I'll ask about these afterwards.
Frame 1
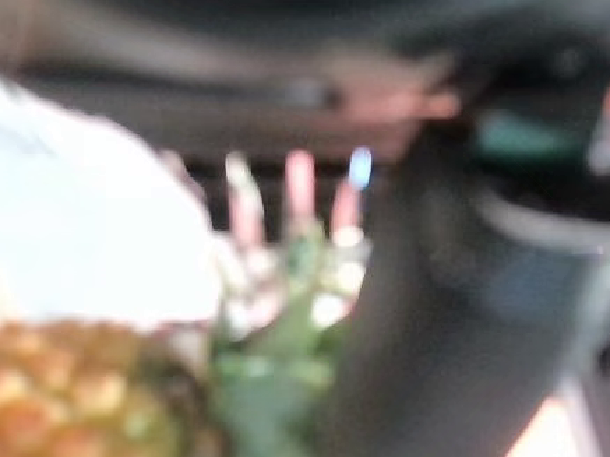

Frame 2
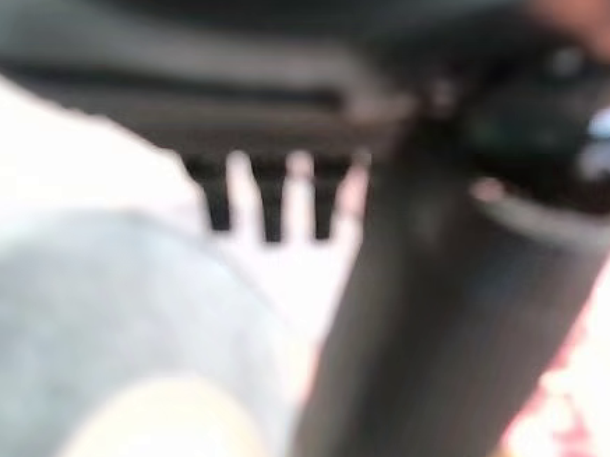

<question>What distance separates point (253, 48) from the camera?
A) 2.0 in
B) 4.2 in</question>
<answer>A</answer>
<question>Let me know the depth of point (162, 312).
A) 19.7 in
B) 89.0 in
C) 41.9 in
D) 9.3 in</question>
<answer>D</answer>
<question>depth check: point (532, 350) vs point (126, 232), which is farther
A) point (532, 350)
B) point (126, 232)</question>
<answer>B</answer>
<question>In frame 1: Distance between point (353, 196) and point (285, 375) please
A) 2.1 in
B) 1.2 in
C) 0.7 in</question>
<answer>A</answer>
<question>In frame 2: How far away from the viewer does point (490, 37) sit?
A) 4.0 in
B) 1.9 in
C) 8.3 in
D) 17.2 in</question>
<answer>B</answer>
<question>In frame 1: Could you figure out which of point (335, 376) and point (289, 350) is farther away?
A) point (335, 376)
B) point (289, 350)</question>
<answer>B</answer>
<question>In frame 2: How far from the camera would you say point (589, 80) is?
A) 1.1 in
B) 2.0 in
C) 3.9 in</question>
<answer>B</answer>
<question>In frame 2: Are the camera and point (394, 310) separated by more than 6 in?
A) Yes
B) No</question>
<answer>B</answer>
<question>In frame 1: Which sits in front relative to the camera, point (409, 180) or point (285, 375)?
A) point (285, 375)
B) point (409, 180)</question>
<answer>B</answer>
